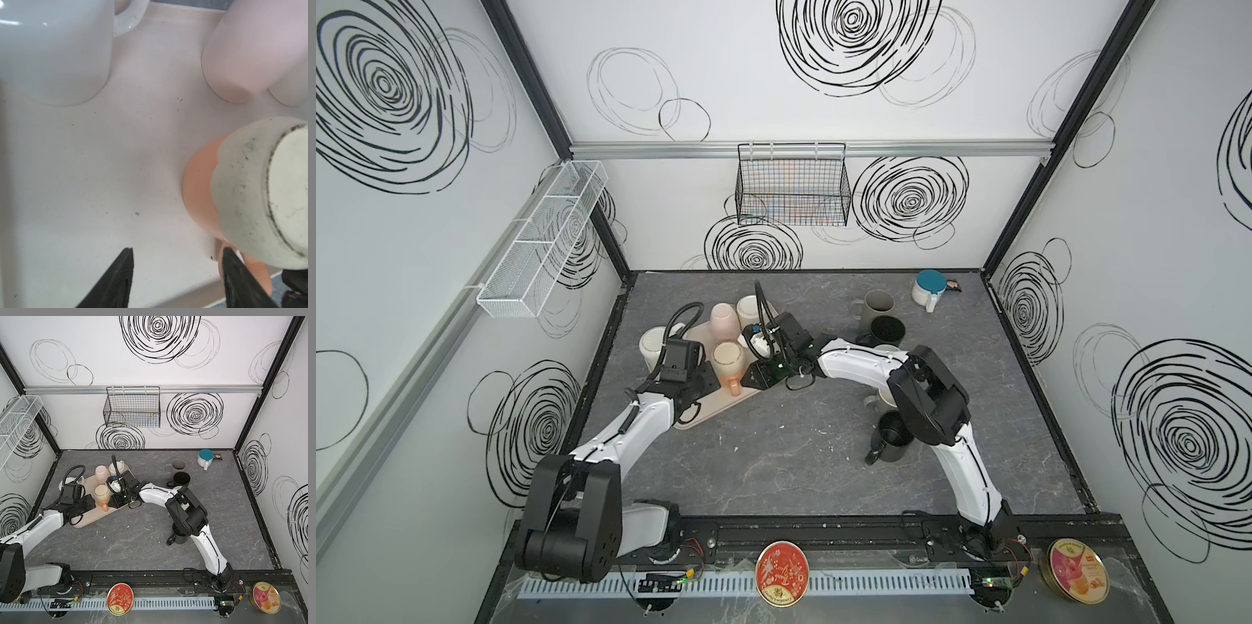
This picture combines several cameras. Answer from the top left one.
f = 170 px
<question>In the eye-in-hand camera, how far vertically is the glossy white mug at column 26, row 48 from the gripper's approach line? Use mm. No need to be exact. Reply in plain English.</question>
<answer>In the tool frame, the glossy white mug at column 26, row 48's up/down displacement from the approach line is 94 mm up.</answer>
<question>How far up or down in the gripper frame must the TCP shift to be aligned with the pale pink rectangular plastic tray at column 67, row 173? Use mm. No need to be exact. Reply in plain English.</question>
<answer>In the tool frame, the up-or-down offset from the tool line to the pale pink rectangular plastic tray at column 67, row 173 is 13 mm up.</answer>
<question>What's the along-axis gap between the gripper tips and the glossy white mug at column 26, row 48? Use mm. No need to be exact. Reply in plain English.</question>
<answer>Looking down the gripper's axis, the fingertips are behind the glossy white mug at column 26, row 48 by 29 mm.</answer>
<question>From the fingertips, how far forward (along the gripper axis) is the pink cup at column 266, row 48? Use mm. No need to be exact. Reply in plain English.</question>
<answer>The axial distance from the jaws to the pink cup at column 266, row 48 is 89 mm.</answer>
<question>I need to center on the glossy white mug at column 26, row 48. Shift left or right? Reply in plain English.</question>
<answer>In the photo, the glossy white mug at column 26, row 48 is found to the left of the gripper.</answer>
<question>How far forward is the pale pink rectangular plastic tray at column 67, row 173, measured from the fingertips along where the gripper points? Use mm. No need to be exact. Reply in plain English.</question>
<answer>The axial distance from the jaws to the pale pink rectangular plastic tray at column 67, row 173 is 60 mm.</answer>
<question>So is the pale pink rectangular plastic tray at column 67, row 173 left of the fingers, or right of them? Reply in plain English.</question>
<answer>Horizontally, the pale pink rectangular plastic tray at column 67, row 173 is offset from the gripper to the left.</answer>
